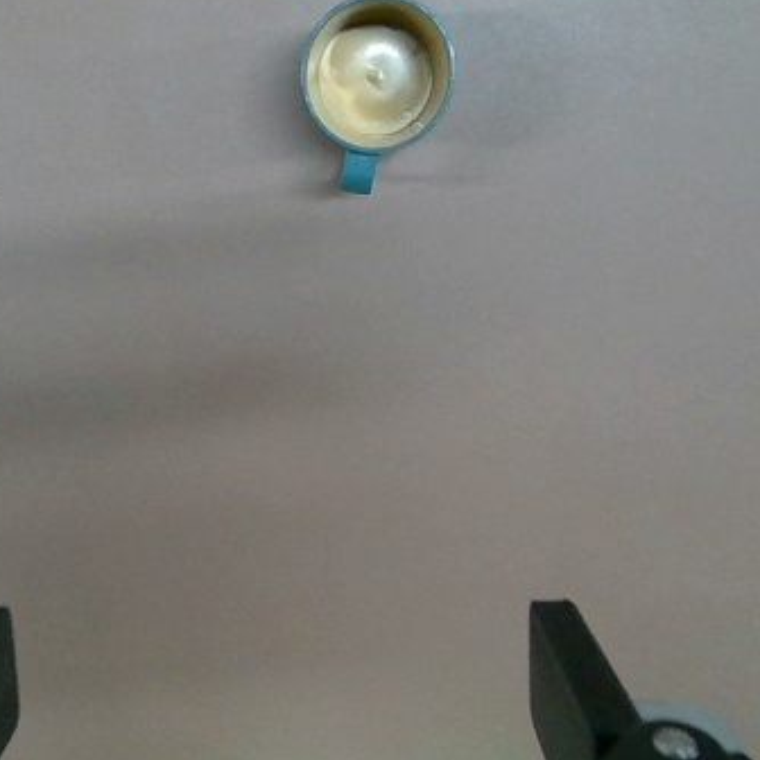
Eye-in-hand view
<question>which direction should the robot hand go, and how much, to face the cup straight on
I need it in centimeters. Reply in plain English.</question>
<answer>That's 4.2 cm right and 16.6 cm up.</answer>
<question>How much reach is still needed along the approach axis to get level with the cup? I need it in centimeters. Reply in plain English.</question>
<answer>40.6 cm more.</answer>
